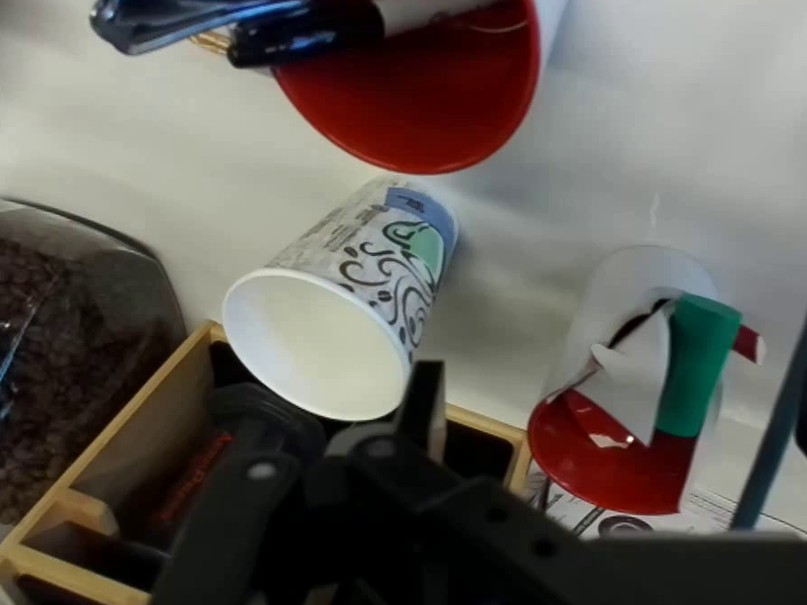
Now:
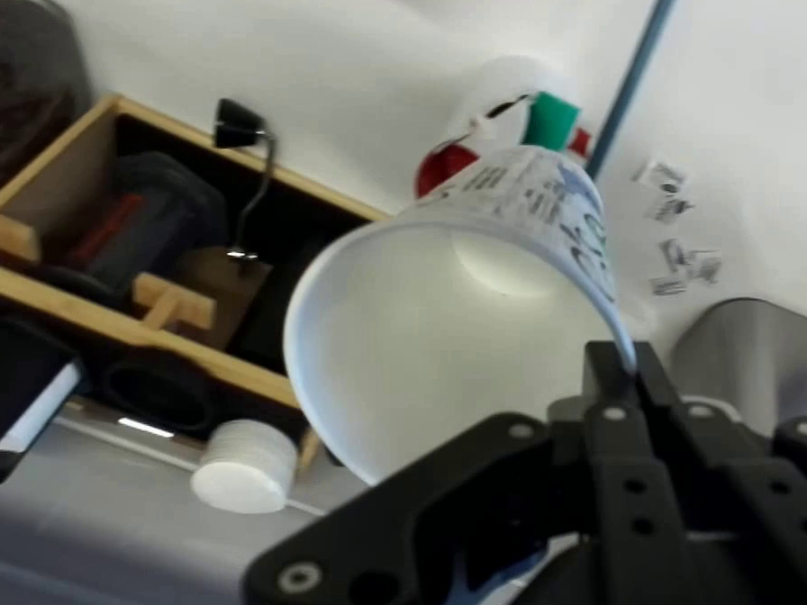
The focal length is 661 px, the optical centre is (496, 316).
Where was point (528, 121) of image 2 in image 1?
[670, 341]
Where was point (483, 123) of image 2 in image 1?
[606, 358]
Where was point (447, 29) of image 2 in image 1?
[554, 221]
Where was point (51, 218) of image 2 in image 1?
[140, 469]
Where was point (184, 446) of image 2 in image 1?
out of view
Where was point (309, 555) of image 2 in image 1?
on the gripper
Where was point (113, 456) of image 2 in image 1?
out of view
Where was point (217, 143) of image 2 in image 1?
hidden
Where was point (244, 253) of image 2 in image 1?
hidden
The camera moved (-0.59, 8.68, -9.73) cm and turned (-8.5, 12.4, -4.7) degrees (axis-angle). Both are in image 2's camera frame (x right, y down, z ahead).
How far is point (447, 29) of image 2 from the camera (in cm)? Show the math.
Same point in image 1: (554, 221)
Lens distortion: small
Without the rotation = (554, 221) rotated by (8.5, -12.4, 4.7) degrees = (422, 117)
Disparity in y = 117 - 29 = 88 px
Pixels from centre = 117 - 316 = -199 px
Depth = (focal length · move down - pixels from centre · move ahead) / disparity = (661 · 8.68 - (-199) · (-9.73)) / 88 = (5737.48 - 1936.27) / 88 = 3801.21 / 88 = 43.2 cm
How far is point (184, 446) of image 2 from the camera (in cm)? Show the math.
Same point in image 1: out of view, so can't triangulate
Depth ≈ 47.2 cm
